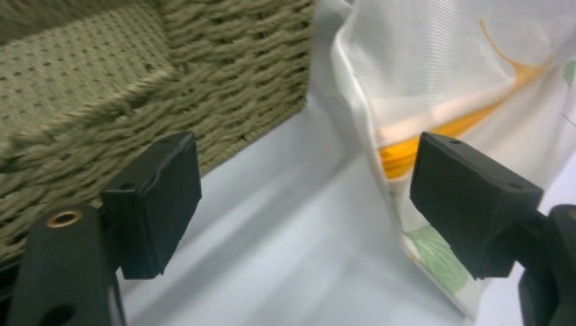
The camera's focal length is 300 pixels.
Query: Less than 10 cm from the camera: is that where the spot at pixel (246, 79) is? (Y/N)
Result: N
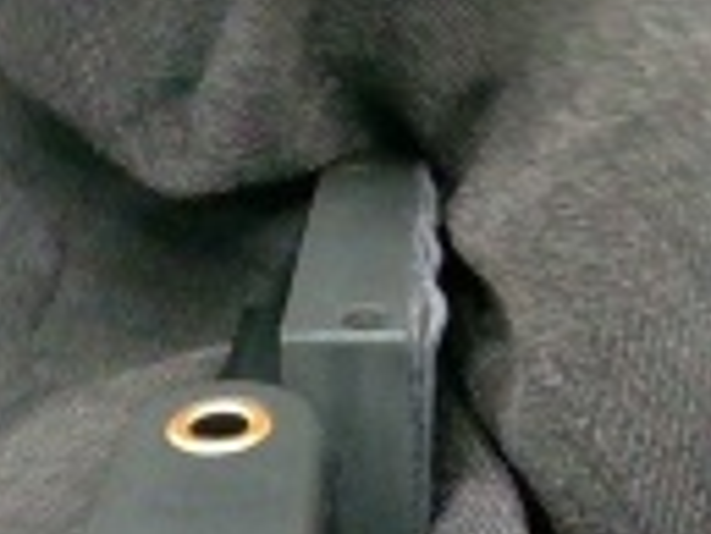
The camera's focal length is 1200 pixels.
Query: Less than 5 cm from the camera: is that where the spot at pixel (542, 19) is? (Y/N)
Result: N
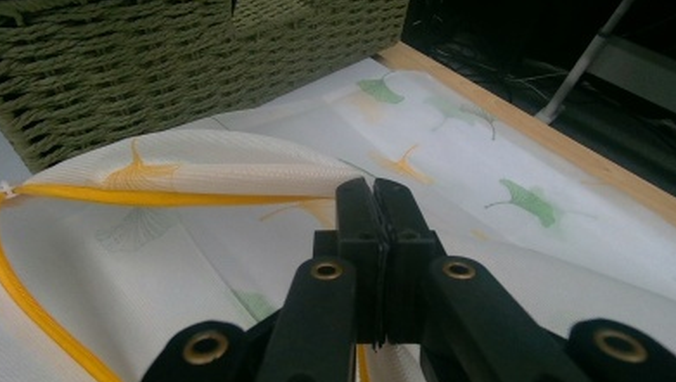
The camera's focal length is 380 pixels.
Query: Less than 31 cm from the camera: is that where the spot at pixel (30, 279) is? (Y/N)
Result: Y
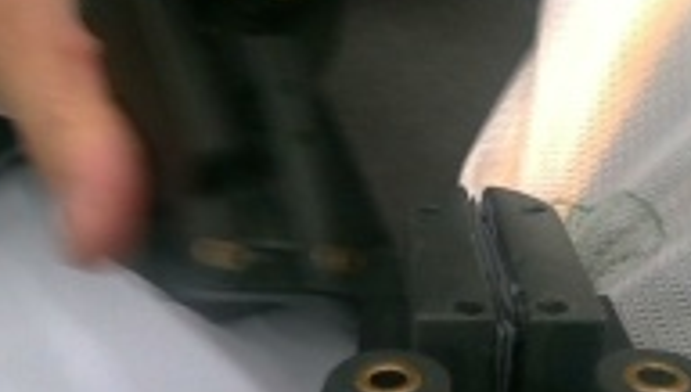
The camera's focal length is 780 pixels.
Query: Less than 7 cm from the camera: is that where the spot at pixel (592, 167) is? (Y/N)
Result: N
